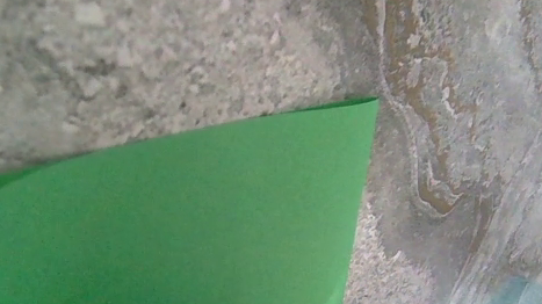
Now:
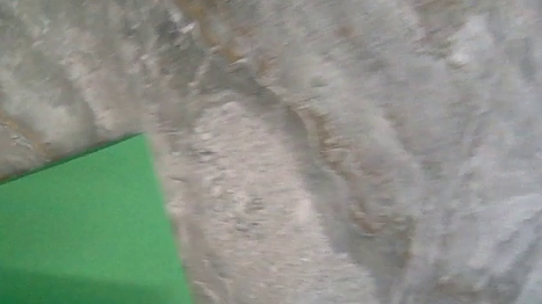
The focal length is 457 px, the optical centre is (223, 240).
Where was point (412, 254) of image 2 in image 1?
[488, 232]
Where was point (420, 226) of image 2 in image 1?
[508, 190]
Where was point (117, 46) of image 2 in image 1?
out of view
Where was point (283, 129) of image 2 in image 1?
[327, 8]
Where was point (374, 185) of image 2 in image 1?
[467, 130]
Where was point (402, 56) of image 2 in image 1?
out of view
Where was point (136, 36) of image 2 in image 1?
out of view
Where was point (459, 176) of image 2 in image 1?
out of view
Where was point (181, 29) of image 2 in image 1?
out of view
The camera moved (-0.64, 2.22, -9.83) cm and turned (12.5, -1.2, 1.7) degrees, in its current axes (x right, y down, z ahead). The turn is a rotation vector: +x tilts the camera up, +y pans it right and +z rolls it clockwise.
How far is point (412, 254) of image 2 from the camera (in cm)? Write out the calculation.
Match in image 1: (488, 232)
Lens distortion: small
Without the rotation = (488, 232) rotated by (-12.5, 1.2, -1.7) degrees = (507, 325)
Parallax in x = 507 - 412 = 95 px
Pixels from centre = 507 - 223 = 284 px
Depth = (focal length × move right - pixels from centre × move ahead) / parallax = (457 × (-0.64) - 284 × (-9.83)) / 95 = (-292.48 - (-2791.72)) / 95 = 2499.24 / 95 = 26.3 cm
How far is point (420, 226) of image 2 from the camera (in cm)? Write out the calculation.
Match in image 1: (508, 190)
Lens distortion: small
Without the rotation = (508, 190) rotated by (-12.5, 1.2, -1.7) degrees = (521, 281)
Parallax in x = 521 - 420 = 101 px
Pixels from centre = 521 - 223 = 298 px
Depth = (focal length × move right - pixels from centre × move ahead) / parallax = (457 × (-0.64) - 298 × (-9.83)) / 101 = (-292.48 - (-2929.34)) / 101 = 2636.86 / 101 = 26.1 cm
